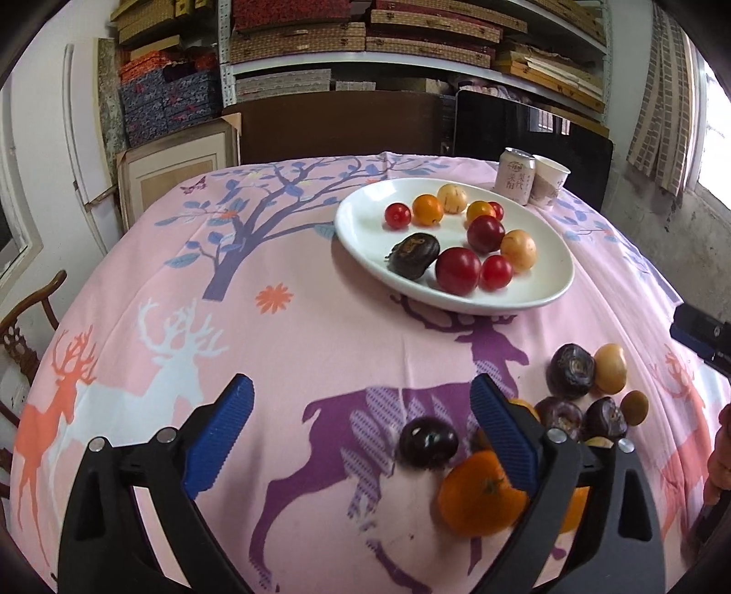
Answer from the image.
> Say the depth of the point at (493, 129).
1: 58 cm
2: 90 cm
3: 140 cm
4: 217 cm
2
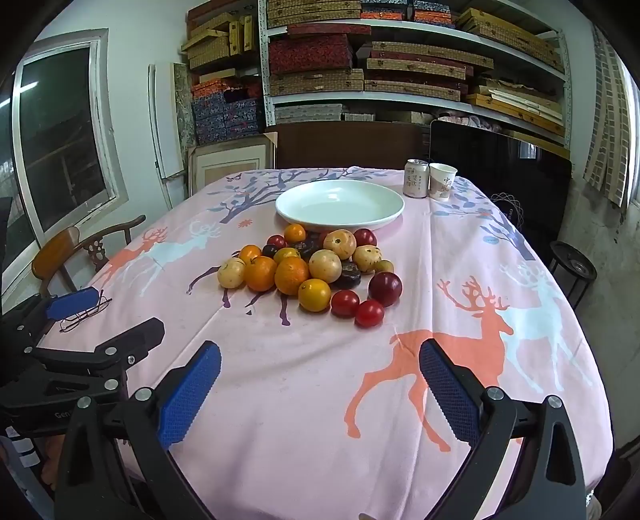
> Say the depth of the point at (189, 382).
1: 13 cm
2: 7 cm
2
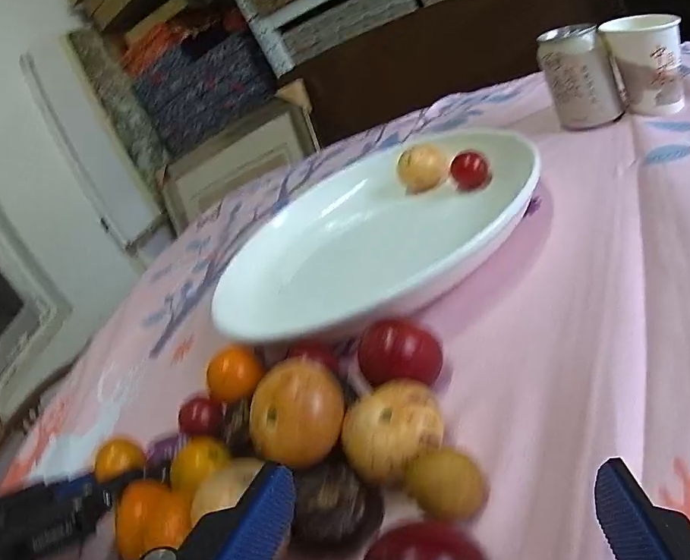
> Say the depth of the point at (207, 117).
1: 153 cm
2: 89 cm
1
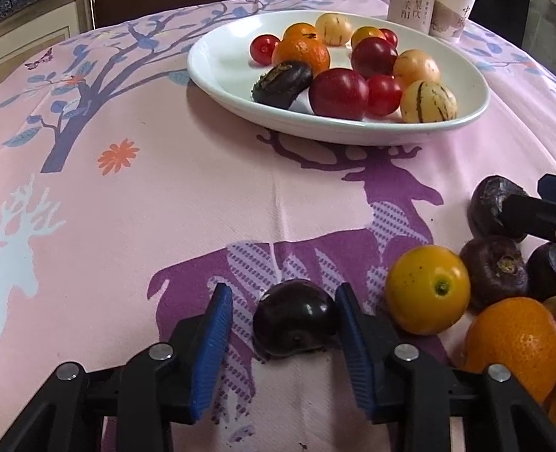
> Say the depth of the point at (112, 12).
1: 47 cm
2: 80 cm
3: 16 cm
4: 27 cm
2
